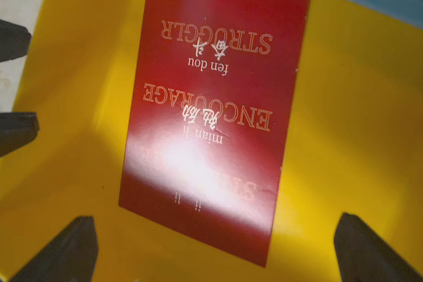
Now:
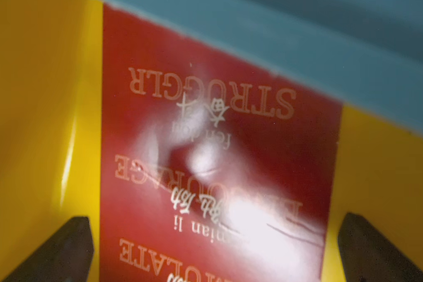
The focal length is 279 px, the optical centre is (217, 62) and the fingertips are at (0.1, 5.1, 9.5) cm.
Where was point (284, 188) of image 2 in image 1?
[261, 101]
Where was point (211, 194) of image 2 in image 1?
[211, 108]
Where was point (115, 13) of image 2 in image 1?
out of view
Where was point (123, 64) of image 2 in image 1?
[158, 18]
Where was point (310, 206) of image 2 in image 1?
[277, 114]
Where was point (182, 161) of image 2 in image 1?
[193, 85]
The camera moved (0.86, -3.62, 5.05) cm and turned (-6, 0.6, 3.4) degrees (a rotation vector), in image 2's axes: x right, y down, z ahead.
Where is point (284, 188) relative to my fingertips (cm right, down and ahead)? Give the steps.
In image 1: (261, 101)
Lens distortion: small
Without the rotation = (261, 101) rotated by (6, -0.6, -3.4) degrees = (259, 69)
Shift in y = 69 − 188 = -119 px
Pixels from centre = 69 − 62 = 7 px
Depth = (focal length × move down − pixels from centre × move ahead) ÷ shift = (279 × (-3.62) − 7 × 5.05) ÷ (-119) = (-1009.98 − 35.35) ÷ (-119) = -1045.33 ÷ (-119) = 8.8 cm
Right of the camera ≈ 2.1 cm
Down from the camera ≈ 3.7 cm
From the fingertips = (right, down, depth) − fingertips = (2.1, 3.7, 8.8) − (0.1, 5.1, 9.5) = (2.0, -1.4, -0.7) cm
Between the fingers? maybe
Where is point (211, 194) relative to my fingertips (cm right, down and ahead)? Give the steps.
In image 1: (211, 108)
Lens distortion: small
Without the rotation = (211, 108) rotated by (6, -0.6, -3.4) degrees = (210, 79)
Shift in y = 79 − 194 = -115 px
Pixels from centre = 79 − 62 = 17 px
Depth = (focal length × move down − pixels from centre × move ahead) ÷ shift = (279 × (-3.62) − 17 × 5.05) ÷ (-115) = (-1009.98 − 85.85) ÷ (-115) = -1095.83 ÷ (-115) = 9.5 cm
Right of the camera ≈ -0.2 cm
Down from the camera ≈ 4.2 cm
From the fingertips = (right, down, depth) − fingertips = (-0.2, 4.2, 9.5) − (0.1, 5.1, 9.5) = (-0.3, -0.9, 0.0) cm
Between the fingers? yes
